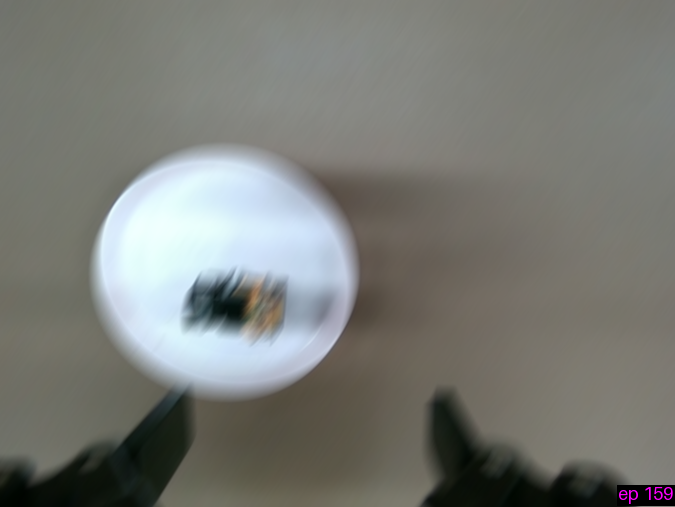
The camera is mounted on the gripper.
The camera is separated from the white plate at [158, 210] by 11.6 in.
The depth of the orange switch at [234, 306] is 11.4 in.
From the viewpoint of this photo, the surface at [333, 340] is 12.3 in away.
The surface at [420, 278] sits 12.6 in from the camera.
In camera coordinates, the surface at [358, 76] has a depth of 10.9 in.
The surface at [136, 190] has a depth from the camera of 10.9 in.
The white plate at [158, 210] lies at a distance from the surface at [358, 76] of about 6.7 in.
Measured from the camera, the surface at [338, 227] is 11.3 in away.
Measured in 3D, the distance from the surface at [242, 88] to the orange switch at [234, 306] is 5.9 in.
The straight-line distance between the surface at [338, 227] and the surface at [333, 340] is 3.5 in.
